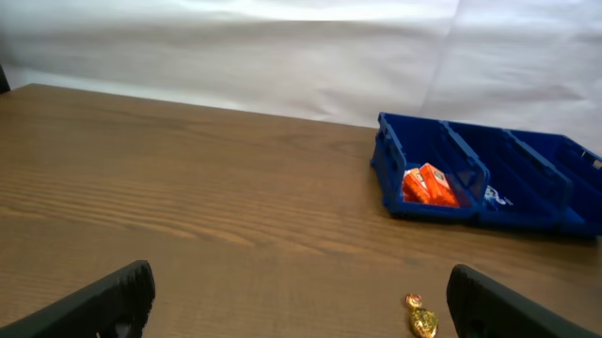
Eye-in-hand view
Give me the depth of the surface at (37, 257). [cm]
28.1 cm.
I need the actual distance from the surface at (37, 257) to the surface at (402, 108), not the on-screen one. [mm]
572 mm.
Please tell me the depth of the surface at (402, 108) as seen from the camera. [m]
0.580 m.
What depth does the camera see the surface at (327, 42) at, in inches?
20.9 in.
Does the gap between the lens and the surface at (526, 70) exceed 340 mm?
Yes.
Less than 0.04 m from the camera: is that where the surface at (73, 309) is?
No.
